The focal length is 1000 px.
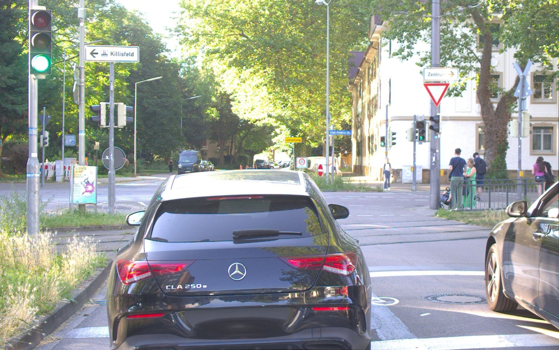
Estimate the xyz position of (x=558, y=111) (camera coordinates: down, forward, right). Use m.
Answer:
(-3.42, 57.57, 16.23)

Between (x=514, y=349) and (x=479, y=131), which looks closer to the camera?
(x=514, y=349)

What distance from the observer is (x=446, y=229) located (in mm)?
22209

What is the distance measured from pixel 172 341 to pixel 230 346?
1.15ft

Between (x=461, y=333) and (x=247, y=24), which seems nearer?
(x=461, y=333)

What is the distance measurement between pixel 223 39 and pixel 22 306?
61816 millimetres

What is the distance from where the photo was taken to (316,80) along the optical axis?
67.0 meters

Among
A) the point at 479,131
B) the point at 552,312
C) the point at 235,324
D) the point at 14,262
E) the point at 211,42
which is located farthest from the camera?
the point at 211,42

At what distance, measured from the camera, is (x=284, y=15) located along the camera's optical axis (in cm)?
6110

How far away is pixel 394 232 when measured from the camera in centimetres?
2142

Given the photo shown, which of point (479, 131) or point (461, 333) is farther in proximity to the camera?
point (479, 131)

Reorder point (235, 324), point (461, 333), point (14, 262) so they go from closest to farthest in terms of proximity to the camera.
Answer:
point (235, 324) < point (461, 333) < point (14, 262)

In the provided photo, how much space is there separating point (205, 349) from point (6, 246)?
7.92 metres

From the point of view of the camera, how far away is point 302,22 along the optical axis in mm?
64185

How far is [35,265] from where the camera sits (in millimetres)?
12412

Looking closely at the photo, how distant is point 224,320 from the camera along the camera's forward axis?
19.4 feet

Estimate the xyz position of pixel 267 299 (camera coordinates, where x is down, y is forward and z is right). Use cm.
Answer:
(76, 597, -6)

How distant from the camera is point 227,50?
63.3 m

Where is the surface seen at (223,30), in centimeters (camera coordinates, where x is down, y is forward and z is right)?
(-931, 6630, -359)

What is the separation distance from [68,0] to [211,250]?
197ft

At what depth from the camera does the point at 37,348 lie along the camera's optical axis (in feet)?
26.8

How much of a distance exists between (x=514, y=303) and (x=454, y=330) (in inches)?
32.3

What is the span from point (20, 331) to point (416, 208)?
24.2 metres
